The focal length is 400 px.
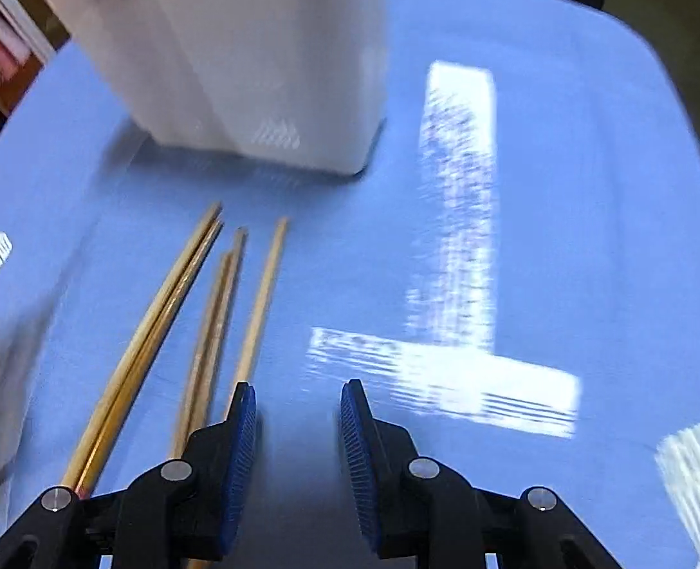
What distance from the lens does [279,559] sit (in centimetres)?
13.0

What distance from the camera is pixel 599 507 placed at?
0.128m

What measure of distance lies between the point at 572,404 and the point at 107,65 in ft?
0.859

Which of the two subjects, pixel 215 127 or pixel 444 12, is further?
pixel 444 12

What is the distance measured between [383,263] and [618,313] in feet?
0.389

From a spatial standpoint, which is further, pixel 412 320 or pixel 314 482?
pixel 412 320

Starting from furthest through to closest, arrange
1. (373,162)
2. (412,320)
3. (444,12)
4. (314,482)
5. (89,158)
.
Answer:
(444,12)
(89,158)
(373,162)
(412,320)
(314,482)

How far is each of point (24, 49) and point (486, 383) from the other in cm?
123.0

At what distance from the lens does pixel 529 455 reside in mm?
140

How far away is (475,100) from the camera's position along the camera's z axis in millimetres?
209

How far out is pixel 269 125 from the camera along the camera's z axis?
16.6 centimetres

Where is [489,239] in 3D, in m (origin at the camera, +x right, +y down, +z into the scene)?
(0.065, -0.021, 0.175)

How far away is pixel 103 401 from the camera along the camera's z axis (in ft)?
0.499

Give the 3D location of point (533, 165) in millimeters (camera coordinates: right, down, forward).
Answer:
(100, -64, 190)

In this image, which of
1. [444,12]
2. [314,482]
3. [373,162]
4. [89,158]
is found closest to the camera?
[314,482]

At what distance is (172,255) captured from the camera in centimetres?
18.2

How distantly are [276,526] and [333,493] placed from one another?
0.090 feet

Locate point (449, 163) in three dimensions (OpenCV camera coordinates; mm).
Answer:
(52, -61, 192)

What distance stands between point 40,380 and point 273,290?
140 mm

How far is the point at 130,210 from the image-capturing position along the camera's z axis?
0.195m

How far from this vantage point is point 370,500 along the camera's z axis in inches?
2.90

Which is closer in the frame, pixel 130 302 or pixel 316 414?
pixel 316 414

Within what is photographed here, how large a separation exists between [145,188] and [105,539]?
0.631ft
